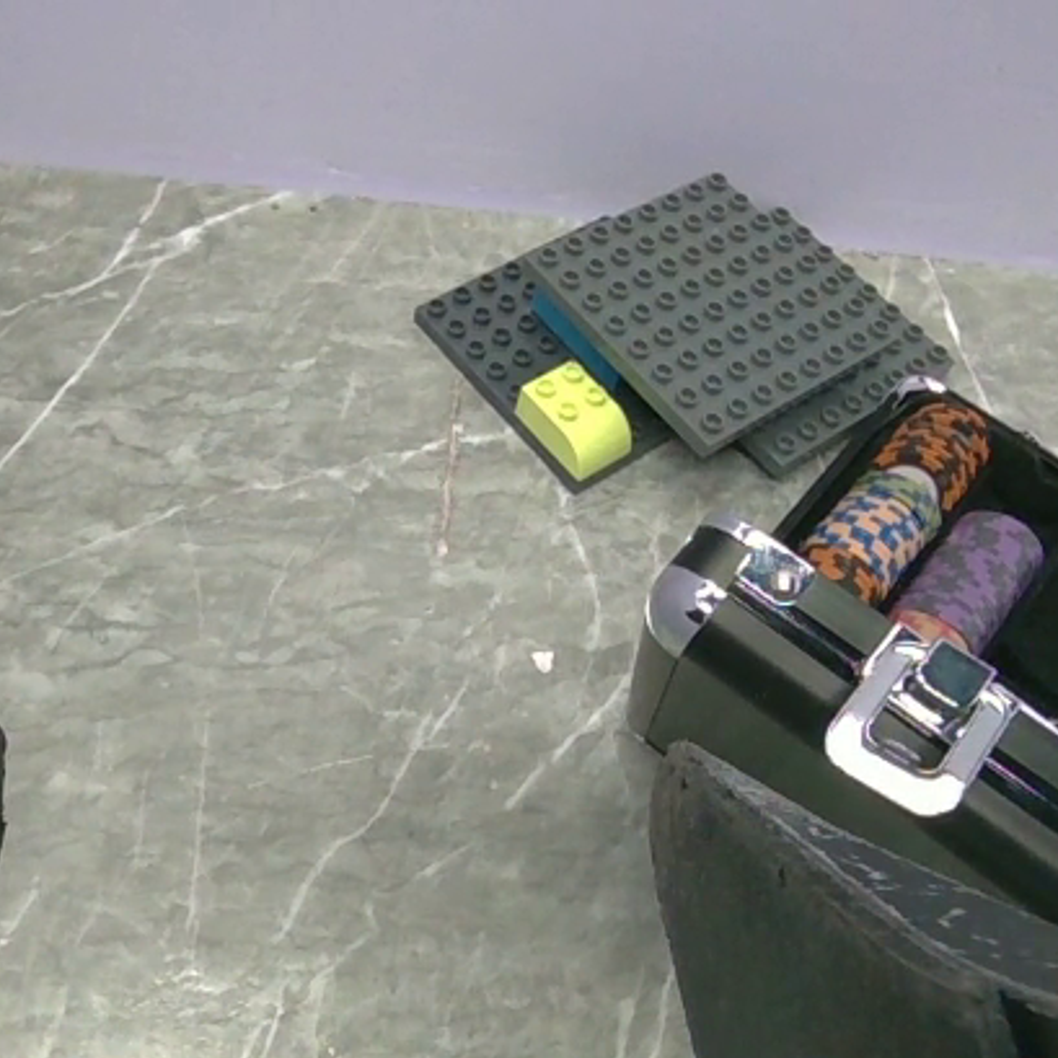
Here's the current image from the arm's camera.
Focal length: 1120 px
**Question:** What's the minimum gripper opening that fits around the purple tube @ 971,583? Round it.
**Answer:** It measures about 4 cm.

